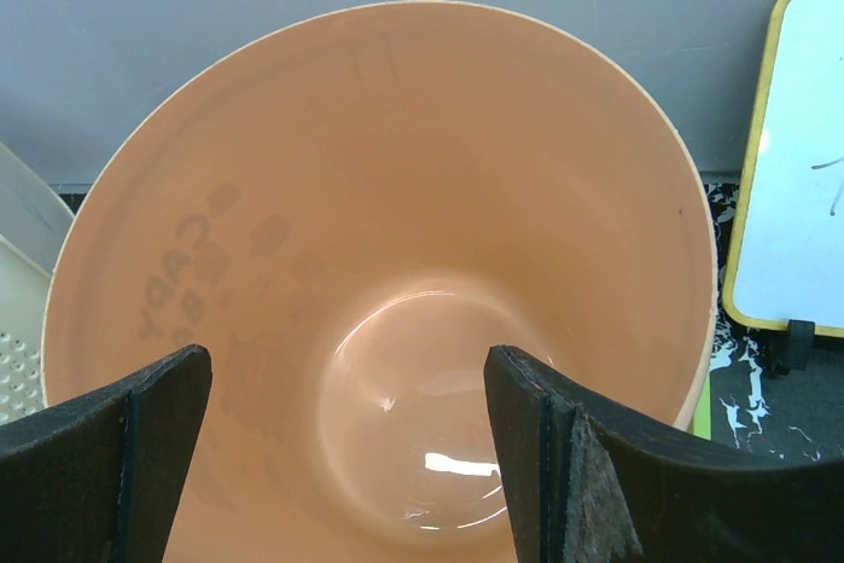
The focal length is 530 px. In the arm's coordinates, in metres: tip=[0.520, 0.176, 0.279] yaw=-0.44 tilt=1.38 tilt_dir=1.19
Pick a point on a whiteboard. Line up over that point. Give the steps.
Whiteboard: at (805, 265)
Where the gripper would land: (457, 482)
Error right in the image ≈ 0.234 m
Error up in the image ≈ 0.111 m
Image right, in the arm's axes = (cos(yaw), sin(yaw)) = (cos(-0.44), sin(-0.44)) = (0.905, -0.426)
Image up, in the arm's axes = (-sin(yaw), cos(yaw)) = (0.426, 0.905)
Move = error right * image right + error up * image up = 0.234 * (0.905, -0.426) + 0.111 * (0.426, 0.905) = (0.259, 0.001) m
Target = tip + move = (0.520, 0.176) + (0.259, 0.001) = (0.779, 0.177) m
Length of the move = sqrt(0.259^2 + 0.001^2) = 0.259 m
Lined up to begin with (within 0.02 m)? 0.259 >= 0.02, so no
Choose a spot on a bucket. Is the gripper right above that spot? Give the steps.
Bucket: at (405, 196)
Where the gripper would land: (457, 482)
Error right in the image ≈ -0.003 m
Error up in the image ≈ 0.152 m
Image right, in the arm's axes = (cos(yaw), sin(yaw)) = (cos(-0.44), sin(-0.44)) = (0.905, -0.426)
Image up, in the arm's axes = (-sin(yaw), cos(yaw)) = (0.426, 0.905)
Move = error right * image right + error up * image up = -0.003 * (0.905, -0.426) + 0.152 * (0.426, 0.905) = (0.062, 0.139) m
Target = tip + move = (0.520, 0.176) + (0.062, 0.139) = (0.582, 0.315) m
Length of the move = sqrt(0.062^2 + 0.139^2) = 0.152 m
Lined up (within 0.02 m)? 0.152 >= 0.02, so no
